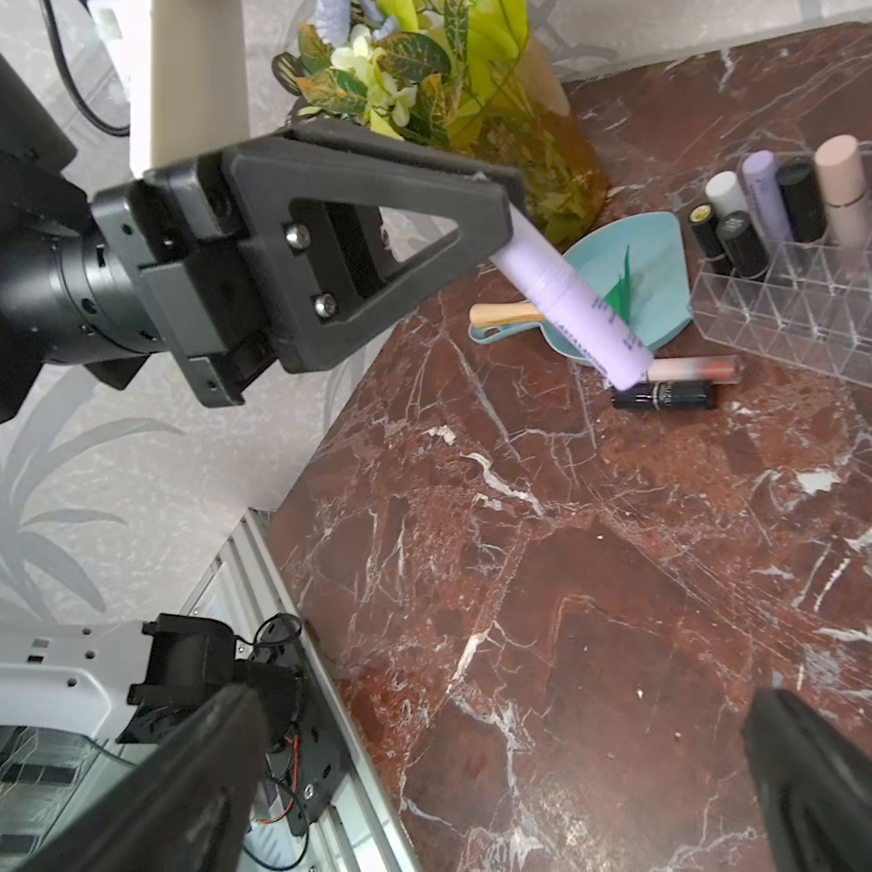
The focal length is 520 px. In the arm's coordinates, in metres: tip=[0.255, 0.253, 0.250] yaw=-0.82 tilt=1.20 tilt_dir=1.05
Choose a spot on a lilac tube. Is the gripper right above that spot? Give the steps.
Lilac tube: pixel (569, 309)
Where the gripper would land: (811, 783)
Error right in the picture ≈ 0.008 m, after correcting for the viewing angle (in raw pixels, the point is left of the landing spot)
Error up in the picture ≈ 0.110 m
Picture right, in the arm's axes = (cos(yaw), sin(yaw)) = (cos(-0.82), sin(-0.82)) = (0.682, -0.731)
Picture up, in the arm's axes = (-sin(yaw), cos(yaw)) = (0.731, 0.682)
Move = error right * picture right + error up * picture up = 0.008 * (0.682, -0.731) + 0.110 * (0.731, 0.682) = (0.086, 0.069) m
Goal = tip + move = (0.255, 0.253) + (0.086, 0.069) = (0.341, 0.322) m
Distance to move = sqrt(0.086^2 + 0.069^2) = 0.110 m
Lined up (within 0.02 m)? 0.110 >= 0.02, so no
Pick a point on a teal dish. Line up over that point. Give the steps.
Teal dish: pixel (644, 264)
Where the gripper would land: (811, 783)
Error right in the picture ≈ -0.022 m
Error up in the picture ≈ 0.362 m
Picture right, in the arm's axes = (cos(yaw), sin(yaw)) = (cos(-0.82), sin(-0.82)) = (0.682, -0.731)
Picture up, in the arm's axes = (-sin(yaw), cos(yaw)) = (0.731, 0.682)
Move = error right * picture right + error up * picture up = -0.022 * (0.682, -0.731) + 0.362 * (0.731, 0.682) = (0.250, 0.263) m
Goal = tip + move = (0.255, 0.253) + (0.250, 0.263) = (0.505, 0.516) m
Distance to move = sqrt(0.250^2 + 0.263^2) = 0.363 m
Lined up before the move (within 0.02 m)? 0.363 >= 0.02, so no
